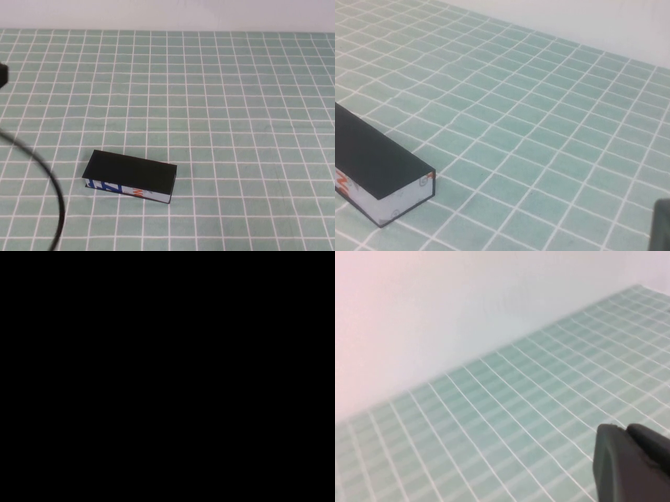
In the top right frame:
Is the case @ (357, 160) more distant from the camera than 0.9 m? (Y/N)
N
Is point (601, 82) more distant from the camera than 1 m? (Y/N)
N
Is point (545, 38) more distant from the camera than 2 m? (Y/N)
N
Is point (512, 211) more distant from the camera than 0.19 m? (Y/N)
Y
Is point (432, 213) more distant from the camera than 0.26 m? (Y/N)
Y
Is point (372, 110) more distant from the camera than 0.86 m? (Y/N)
N
